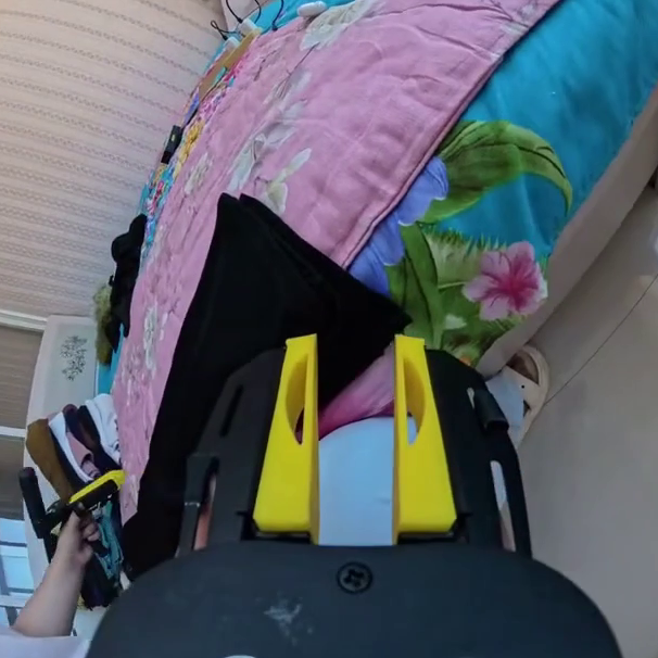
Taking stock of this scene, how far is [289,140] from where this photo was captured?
0.921 ft

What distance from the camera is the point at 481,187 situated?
0.15 metres

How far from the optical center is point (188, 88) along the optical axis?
52.00 inches

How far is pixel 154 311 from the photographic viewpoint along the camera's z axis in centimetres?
62.1

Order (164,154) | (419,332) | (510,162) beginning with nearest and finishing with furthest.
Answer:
(510,162), (419,332), (164,154)

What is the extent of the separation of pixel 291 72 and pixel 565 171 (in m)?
0.38

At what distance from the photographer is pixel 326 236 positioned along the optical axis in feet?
0.68

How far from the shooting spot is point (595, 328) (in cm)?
45.4

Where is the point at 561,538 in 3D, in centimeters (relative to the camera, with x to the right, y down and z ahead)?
(46.6, 42.7, 41.0)

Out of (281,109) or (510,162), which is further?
(281,109)

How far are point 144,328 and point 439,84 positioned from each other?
2.595 feet

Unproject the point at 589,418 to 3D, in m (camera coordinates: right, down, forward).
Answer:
(0.501, 0.172, 0.436)

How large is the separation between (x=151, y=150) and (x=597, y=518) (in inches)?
94.48

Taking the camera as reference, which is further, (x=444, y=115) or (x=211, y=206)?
(x=211, y=206)

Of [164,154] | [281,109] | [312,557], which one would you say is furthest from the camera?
[164,154]

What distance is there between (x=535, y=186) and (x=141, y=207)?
175.8 centimetres

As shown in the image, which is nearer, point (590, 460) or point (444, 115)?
point (444, 115)

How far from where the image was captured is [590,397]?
44.3 centimetres

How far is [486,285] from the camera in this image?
0.618 ft

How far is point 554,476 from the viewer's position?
18.17 inches

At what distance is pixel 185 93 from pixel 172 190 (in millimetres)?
1158

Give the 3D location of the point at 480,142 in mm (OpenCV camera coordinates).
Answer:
(86, -110, 145)

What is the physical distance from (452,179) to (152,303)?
2.351 feet
